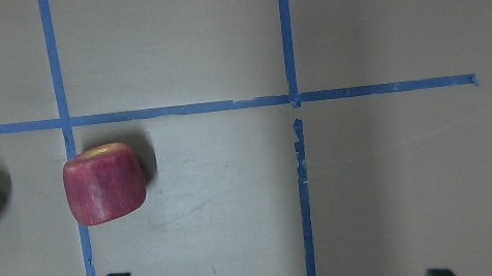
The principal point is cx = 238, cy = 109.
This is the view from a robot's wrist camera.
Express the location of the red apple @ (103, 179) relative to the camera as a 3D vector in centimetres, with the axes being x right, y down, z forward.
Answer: (-12.4, 6.4, 44.1)
